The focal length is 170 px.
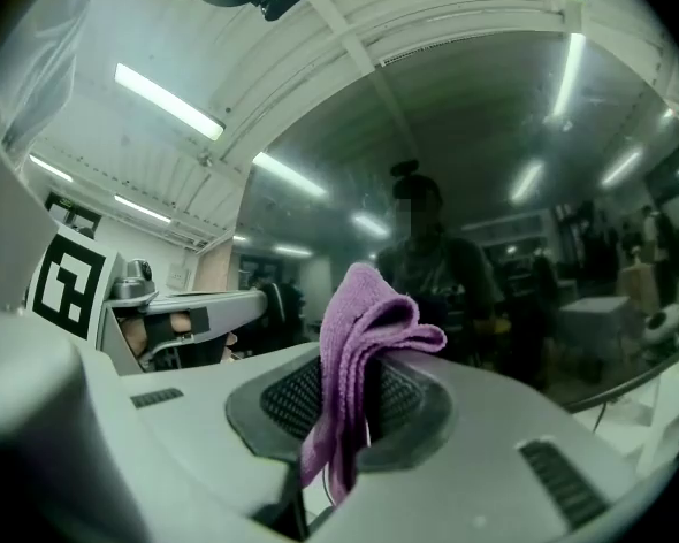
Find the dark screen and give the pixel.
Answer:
(488, 221)

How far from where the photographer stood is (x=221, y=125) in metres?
0.984

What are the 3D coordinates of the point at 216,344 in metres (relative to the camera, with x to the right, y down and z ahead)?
(-0.116, 0.071, 0.139)

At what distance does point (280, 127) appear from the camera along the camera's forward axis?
4.406 ft

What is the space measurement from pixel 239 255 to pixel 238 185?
2.086 meters

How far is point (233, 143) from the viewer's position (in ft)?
4.815

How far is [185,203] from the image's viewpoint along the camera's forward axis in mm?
2415

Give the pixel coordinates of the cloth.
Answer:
(361, 349)

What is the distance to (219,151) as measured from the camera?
5.053ft

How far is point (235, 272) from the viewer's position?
0.416m

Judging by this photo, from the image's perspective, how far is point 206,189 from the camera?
215.5cm

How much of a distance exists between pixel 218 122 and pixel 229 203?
180.3 cm

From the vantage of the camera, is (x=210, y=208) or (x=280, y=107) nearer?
(x=280, y=107)

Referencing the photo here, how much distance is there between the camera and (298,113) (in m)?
1.210

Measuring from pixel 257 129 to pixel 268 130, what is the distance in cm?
12.4

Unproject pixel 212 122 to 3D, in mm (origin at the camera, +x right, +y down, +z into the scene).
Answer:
(-1036, -1186, 925)

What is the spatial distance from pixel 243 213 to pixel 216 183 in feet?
8.102
